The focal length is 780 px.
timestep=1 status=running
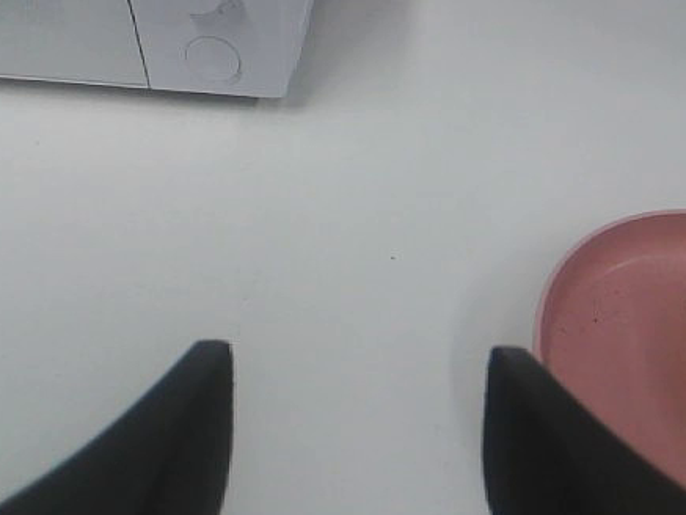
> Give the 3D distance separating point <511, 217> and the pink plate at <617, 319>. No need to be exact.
~9 centimetres
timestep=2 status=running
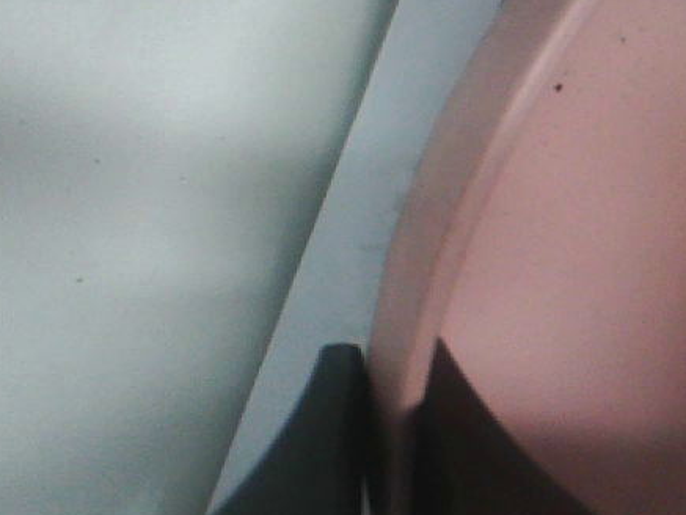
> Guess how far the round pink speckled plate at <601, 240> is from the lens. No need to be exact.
~13 centimetres
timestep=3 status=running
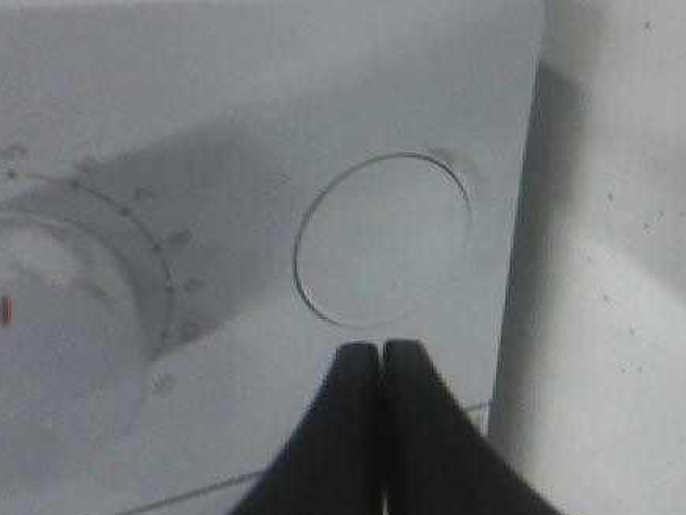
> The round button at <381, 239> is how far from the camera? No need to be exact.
~14 centimetres
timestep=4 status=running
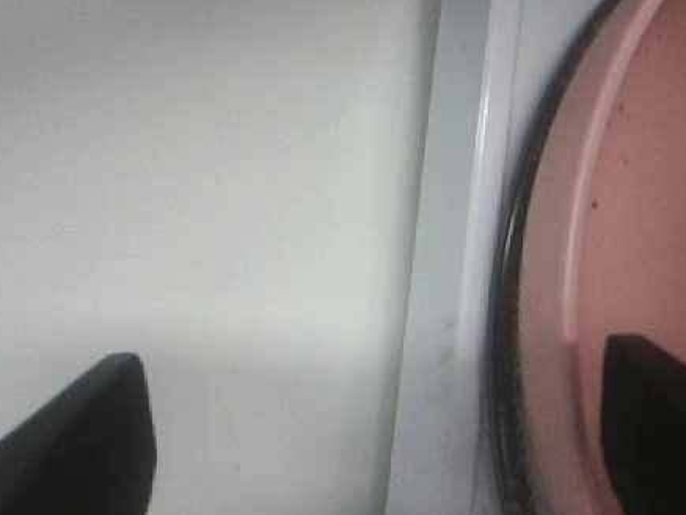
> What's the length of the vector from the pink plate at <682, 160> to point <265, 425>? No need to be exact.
~13 centimetres
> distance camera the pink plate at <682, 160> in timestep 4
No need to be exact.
~20 centimetres
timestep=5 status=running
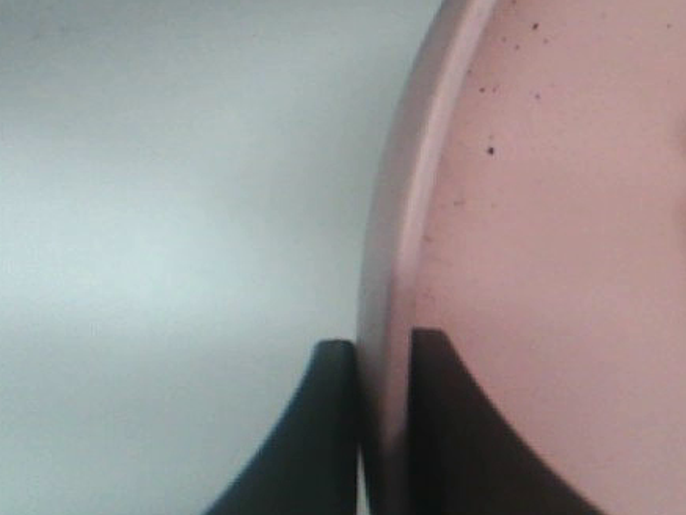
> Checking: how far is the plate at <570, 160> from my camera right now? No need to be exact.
~14 centimetres
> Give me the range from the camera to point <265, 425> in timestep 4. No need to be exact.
~21 centimetres
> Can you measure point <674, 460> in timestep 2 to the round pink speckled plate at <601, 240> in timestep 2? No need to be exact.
~5 centimetres
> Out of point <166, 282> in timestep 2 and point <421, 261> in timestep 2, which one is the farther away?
Point <166, 282> in timestep 2
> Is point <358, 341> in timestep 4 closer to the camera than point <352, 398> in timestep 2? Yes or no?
No
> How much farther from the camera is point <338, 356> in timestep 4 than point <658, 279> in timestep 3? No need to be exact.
7 centimetres
